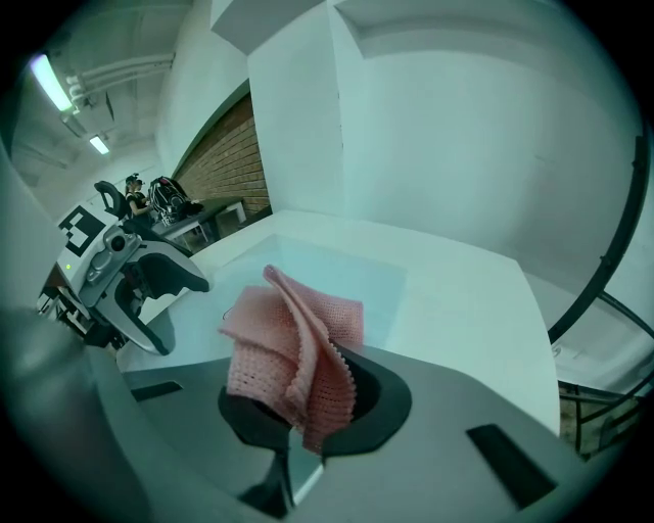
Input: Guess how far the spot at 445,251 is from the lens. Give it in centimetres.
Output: 31
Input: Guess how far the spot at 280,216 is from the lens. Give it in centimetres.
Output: 57
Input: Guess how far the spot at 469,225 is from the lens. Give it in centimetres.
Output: 41
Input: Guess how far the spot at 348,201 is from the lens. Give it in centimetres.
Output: 46
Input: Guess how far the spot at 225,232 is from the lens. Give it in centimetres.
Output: 157
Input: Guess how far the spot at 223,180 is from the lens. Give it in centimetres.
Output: 122
